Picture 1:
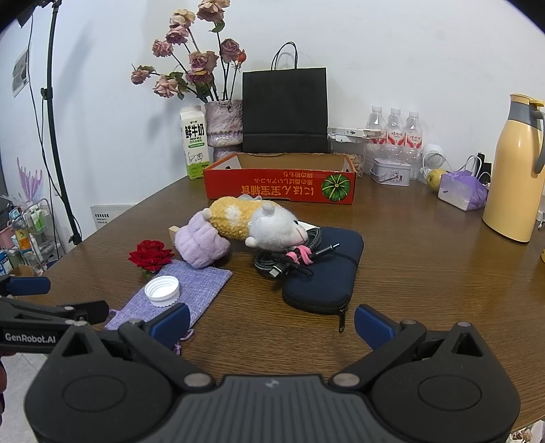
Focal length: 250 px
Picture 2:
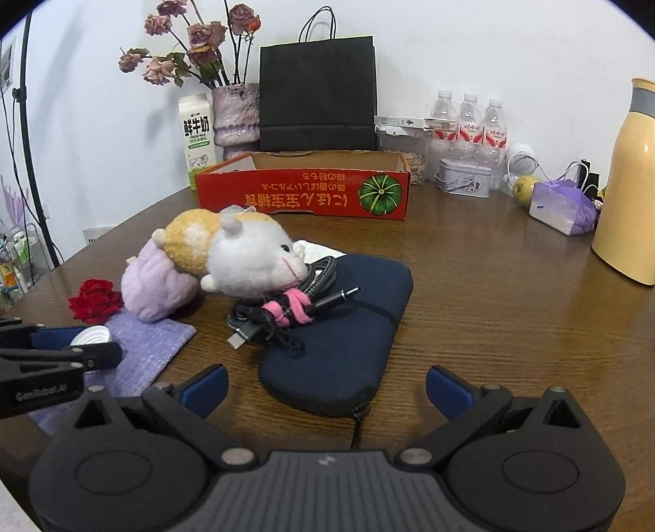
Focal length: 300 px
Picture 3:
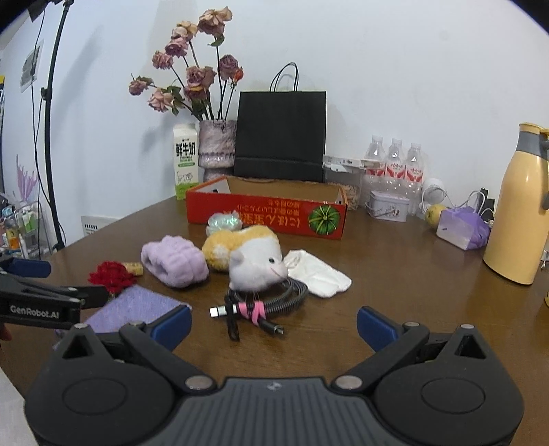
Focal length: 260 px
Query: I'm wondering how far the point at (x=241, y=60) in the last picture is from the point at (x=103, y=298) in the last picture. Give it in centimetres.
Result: 83.7 centimeters.
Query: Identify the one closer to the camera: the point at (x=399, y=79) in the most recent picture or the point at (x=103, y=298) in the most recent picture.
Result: The point at (x=103, y=298) in the most recent picture.
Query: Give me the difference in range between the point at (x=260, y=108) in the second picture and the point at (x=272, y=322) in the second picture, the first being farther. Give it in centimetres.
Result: 41.0 centimeters.
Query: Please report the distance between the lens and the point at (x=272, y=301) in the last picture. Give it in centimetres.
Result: 25.9 centimeters.
